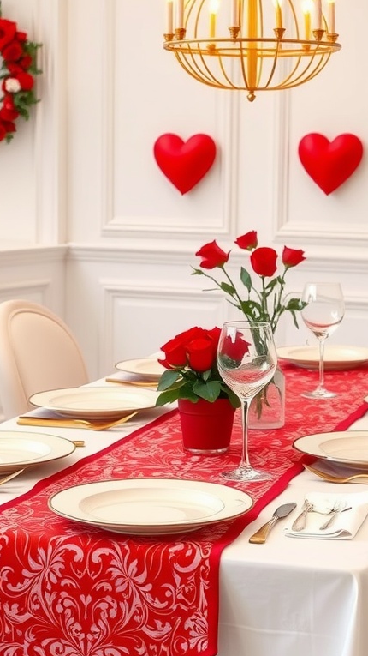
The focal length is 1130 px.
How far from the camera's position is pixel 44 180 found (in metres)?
4.66

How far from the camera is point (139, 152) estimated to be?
4.57m

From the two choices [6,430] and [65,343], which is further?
[65,343]

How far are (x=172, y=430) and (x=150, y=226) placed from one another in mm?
2513

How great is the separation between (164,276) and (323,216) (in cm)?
69

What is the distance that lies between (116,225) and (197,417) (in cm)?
281

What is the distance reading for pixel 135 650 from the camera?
1.37 metres

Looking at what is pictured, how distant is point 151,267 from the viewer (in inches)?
180

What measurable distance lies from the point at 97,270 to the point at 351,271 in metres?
1.06

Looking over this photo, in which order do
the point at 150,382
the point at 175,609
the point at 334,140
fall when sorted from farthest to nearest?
the point at 334,140 > the point at 150,382 > the point at 175,609

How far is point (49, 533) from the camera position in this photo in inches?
57.0

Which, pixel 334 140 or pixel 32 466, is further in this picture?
pixel 334 140

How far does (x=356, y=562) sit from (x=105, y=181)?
3.43m

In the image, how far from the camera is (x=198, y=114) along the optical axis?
446cm

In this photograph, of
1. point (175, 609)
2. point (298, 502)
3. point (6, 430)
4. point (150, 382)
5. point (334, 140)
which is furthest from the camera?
point (334, 140)

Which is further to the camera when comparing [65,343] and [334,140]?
[334,140]

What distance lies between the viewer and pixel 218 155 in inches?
175

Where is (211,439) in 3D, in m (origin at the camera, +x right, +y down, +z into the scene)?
(0.05, 0.19, 1.91)

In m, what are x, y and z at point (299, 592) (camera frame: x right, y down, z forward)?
(0.14, 0.31, 1.34)

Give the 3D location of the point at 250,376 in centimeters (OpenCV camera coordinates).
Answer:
(10, 7, 162)

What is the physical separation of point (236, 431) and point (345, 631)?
82 cm

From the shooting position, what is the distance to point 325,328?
2326mm

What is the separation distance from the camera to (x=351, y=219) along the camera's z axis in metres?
4.28
